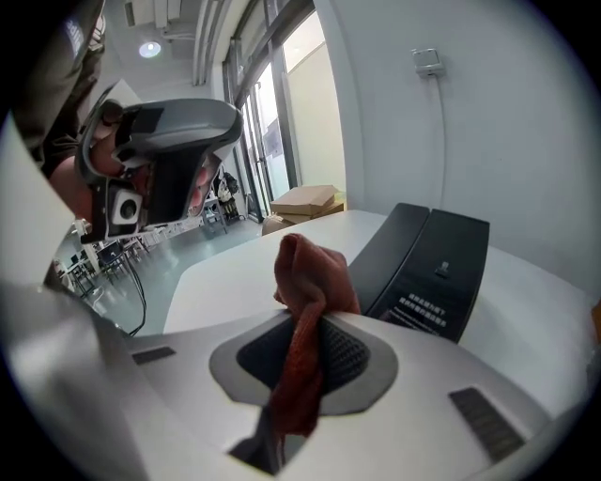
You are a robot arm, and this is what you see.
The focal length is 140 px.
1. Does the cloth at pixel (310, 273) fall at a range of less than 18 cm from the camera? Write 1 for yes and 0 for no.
1
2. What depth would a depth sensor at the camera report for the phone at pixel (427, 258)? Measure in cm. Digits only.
10.6
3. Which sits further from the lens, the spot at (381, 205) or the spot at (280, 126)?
spot at (280, 126)
